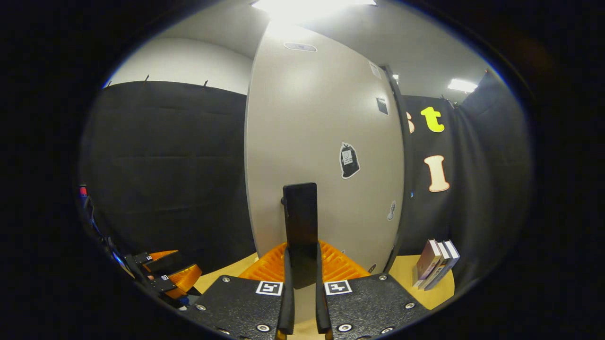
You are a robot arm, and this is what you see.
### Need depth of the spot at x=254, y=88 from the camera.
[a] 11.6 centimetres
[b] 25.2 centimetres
a

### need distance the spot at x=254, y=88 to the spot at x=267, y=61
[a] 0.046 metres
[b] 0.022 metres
a

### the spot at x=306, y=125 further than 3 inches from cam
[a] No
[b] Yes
b

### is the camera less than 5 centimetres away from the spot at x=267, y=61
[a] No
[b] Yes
a

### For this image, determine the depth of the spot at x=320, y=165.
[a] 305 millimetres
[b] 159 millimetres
b

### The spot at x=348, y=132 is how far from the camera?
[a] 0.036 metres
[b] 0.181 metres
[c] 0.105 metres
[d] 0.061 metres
b

